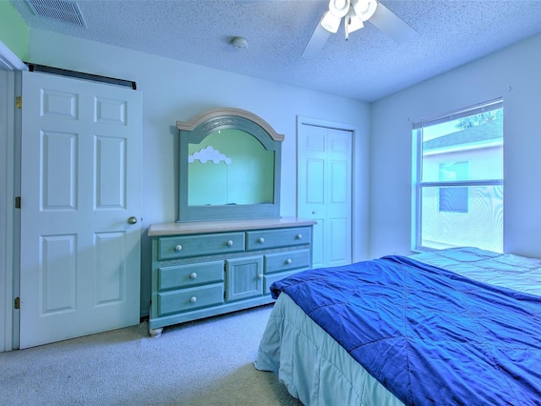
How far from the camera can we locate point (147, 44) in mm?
2365

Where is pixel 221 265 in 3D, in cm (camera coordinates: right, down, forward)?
(-44, 57, 231)

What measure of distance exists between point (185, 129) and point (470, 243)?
3.24 m

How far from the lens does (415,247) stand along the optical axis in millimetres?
3104

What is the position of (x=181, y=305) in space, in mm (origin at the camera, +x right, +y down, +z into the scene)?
(-760, 883, 2180)

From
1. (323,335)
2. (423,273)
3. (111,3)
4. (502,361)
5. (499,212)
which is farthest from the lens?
(499,212)

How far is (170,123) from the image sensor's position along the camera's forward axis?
2.61 metres

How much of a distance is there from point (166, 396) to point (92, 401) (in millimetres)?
396

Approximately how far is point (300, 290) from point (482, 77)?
2.79 m

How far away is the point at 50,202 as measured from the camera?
2.04 m

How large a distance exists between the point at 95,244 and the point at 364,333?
2.20 meters

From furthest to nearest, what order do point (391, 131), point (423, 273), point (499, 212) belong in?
point (391, 131) > point (499, 212) > point (423, 273)

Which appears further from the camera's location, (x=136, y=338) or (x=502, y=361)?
(x=136, y=338)

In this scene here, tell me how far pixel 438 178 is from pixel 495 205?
66 centimetres

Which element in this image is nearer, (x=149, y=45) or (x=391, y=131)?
(x=149, y=45)

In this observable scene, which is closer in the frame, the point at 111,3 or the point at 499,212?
the point at 111,3

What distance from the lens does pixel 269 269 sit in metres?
2.52

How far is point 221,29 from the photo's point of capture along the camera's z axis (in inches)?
82.9

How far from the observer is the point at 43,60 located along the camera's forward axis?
2215mm

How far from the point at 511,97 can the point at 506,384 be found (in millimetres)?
2630

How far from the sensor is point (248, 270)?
2434 millimetres

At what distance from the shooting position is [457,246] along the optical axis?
2686 mm

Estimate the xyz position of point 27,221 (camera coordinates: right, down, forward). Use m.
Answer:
(-1.82, 0.14, 1.96)
